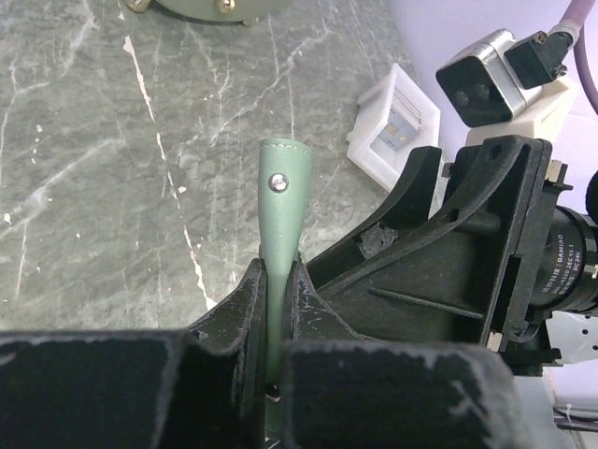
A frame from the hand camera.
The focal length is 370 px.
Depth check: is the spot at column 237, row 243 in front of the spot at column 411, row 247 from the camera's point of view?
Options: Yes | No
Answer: No
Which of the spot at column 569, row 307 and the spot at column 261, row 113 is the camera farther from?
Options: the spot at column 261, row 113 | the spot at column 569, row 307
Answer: the spot at column 261, row 113
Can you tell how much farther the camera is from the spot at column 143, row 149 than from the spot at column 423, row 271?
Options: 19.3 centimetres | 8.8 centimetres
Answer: 19.3 centimetres
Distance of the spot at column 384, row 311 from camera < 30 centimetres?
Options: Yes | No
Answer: Yes
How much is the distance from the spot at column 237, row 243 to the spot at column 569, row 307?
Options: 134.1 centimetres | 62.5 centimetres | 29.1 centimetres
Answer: 29.1 centimetres
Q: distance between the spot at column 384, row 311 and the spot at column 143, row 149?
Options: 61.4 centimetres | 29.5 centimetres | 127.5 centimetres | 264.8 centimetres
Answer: 29.5 centimetres
